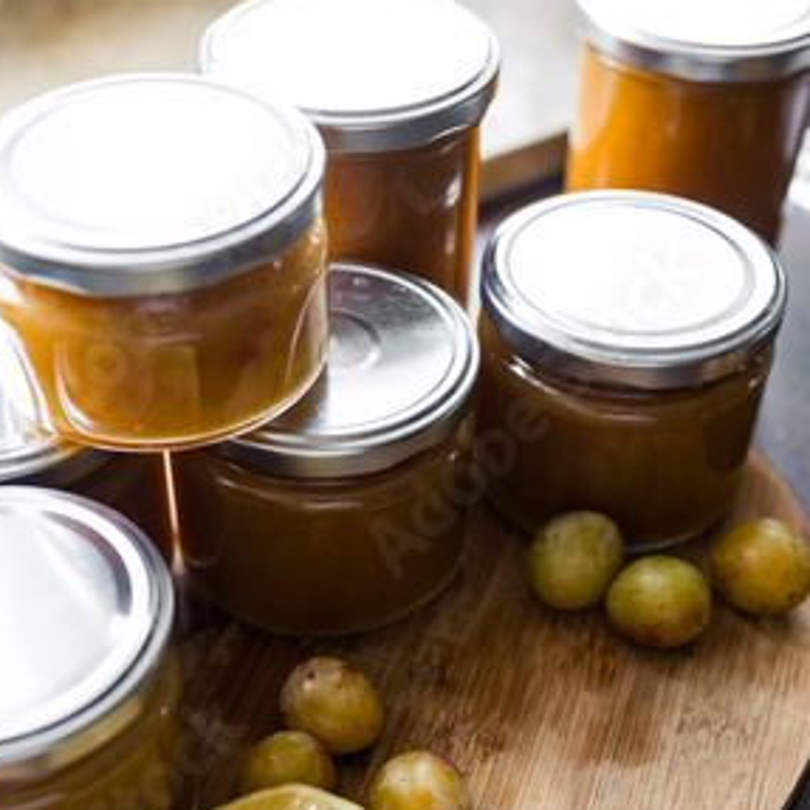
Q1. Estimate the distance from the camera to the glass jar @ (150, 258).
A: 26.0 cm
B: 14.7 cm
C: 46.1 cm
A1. C

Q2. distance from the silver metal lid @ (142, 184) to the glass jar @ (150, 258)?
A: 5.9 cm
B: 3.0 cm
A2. B

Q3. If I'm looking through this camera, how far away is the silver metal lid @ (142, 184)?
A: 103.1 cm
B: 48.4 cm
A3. B

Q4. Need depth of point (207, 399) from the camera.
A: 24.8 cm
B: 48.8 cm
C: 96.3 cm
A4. B

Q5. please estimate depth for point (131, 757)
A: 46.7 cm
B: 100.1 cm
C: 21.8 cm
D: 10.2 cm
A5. A

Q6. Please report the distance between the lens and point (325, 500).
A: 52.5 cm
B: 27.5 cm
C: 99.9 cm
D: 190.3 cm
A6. A

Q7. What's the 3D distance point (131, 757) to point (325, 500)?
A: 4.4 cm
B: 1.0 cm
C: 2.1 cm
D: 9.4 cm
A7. D

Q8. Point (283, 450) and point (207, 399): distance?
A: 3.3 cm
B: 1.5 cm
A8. A

